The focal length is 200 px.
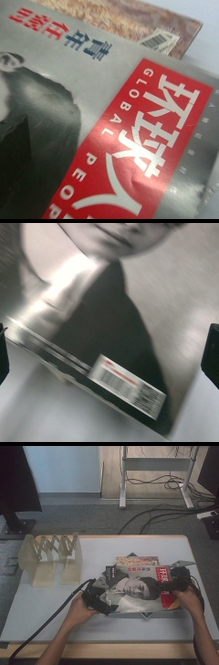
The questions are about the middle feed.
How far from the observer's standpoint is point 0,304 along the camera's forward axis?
0.10 meters

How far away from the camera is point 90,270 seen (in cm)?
11.8

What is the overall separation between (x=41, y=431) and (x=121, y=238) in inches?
5.14

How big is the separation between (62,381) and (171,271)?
0.320 ft

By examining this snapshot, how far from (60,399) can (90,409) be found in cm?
1.9

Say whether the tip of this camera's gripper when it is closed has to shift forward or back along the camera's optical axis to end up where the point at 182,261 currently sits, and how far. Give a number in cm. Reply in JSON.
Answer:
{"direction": "forward", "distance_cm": 2.4}

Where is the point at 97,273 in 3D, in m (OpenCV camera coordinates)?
(-0.008, -0.035, 0.118)

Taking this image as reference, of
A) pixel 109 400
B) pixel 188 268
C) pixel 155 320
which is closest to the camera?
pixel 109 400

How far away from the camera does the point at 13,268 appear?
0.352ft

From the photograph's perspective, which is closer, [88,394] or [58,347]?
[58,347]

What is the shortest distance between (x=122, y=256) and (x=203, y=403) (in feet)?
0.36

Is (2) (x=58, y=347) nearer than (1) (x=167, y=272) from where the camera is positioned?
Yes

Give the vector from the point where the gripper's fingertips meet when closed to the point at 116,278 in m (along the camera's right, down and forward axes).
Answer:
(0.004, -0.039, 0.007)

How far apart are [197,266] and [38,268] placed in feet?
0.34

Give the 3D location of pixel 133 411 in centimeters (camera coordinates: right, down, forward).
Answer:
(1.1, 3.7, 9.4)

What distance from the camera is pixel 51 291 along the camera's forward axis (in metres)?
0.11

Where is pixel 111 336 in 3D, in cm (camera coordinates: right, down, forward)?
(0.1, 0.2, 10.6)

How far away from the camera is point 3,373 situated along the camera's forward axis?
0.08 m

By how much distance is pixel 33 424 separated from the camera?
0.11 meters

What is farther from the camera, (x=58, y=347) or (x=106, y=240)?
(x=106, y=240)

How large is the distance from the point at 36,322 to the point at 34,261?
0.132 feet

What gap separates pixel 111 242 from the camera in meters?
0.13

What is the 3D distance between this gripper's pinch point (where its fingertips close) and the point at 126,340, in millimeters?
11

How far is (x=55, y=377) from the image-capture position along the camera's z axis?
0.399 feet

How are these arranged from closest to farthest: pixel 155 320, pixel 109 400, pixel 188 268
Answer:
pixel 109 400, pixel 155 320, pixel 188 268

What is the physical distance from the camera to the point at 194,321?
0.12 metres

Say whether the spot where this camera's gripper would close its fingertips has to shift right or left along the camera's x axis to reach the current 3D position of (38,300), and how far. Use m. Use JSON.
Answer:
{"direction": "left", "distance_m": 0.039}
